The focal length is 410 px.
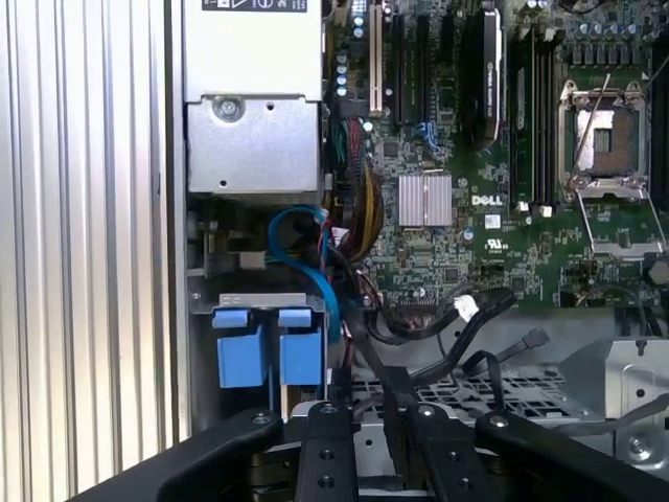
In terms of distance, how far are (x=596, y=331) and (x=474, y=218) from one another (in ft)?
0.506

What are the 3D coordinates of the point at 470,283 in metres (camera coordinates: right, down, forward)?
(0.115, 0.024, 0.350)

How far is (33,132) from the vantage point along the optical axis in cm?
35.7

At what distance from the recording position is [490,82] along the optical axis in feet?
0.903

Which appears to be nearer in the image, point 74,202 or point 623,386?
point 623,386

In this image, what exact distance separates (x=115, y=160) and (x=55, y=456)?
27.1 cm

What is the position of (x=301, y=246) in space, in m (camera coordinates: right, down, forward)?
(-0.024, -0.007, 0.289)

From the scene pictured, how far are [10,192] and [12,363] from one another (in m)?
0.151

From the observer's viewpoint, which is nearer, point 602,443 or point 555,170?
point 602,443

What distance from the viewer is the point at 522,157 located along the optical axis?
32.8 centimetres

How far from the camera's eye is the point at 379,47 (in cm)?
32.7

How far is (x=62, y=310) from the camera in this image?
36.3cm

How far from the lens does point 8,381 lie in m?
0.364

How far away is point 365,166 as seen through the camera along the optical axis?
0.264 m

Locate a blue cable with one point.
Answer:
[327, 291]

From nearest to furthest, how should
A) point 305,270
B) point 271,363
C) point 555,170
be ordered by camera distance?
point 271,363 < point 305,270 < point 555,170

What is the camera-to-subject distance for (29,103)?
0.356 m

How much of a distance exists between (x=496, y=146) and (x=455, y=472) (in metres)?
0.315
